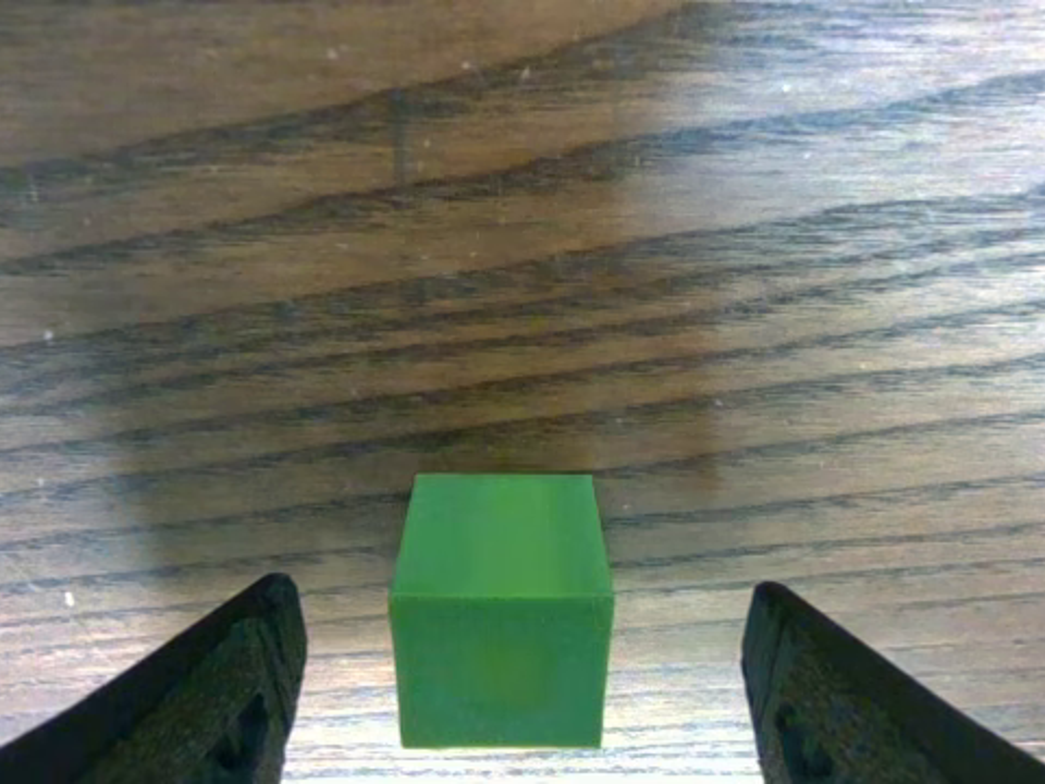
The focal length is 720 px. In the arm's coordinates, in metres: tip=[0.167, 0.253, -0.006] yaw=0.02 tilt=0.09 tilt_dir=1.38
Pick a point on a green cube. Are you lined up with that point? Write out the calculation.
Green cube: at (503, 621)
Where the gripper would land: (521, 618)
Gap right in the image ~ -0.003 m
Gap up in the image ~ 0.012 m
Image right, in the arm's axes = (cos(yaw), sin(yaw)) = (cos(0.02), sin(0.02)) = (1.000, 0.020)
Image up, in the arm's axes = (-sin(yaw), cos(yaw)) = (-0.020, 1.000)
Move = gap right * image right + gap up * image up = -0.003 * (1.000, 0.020) + 0.012 * (-0.020, 1.000) = (-0.003, 0.012) m
New position = tip + move = (0.167, 0.253) + (-0.003, 0.012) = (0.164, 0.265) m
Distance to move = sqrt((-0.003)**2 + 0.012**2) = 0.012 m
Lined up (within 0.02 m)? 0.012 < 0.02, so yes
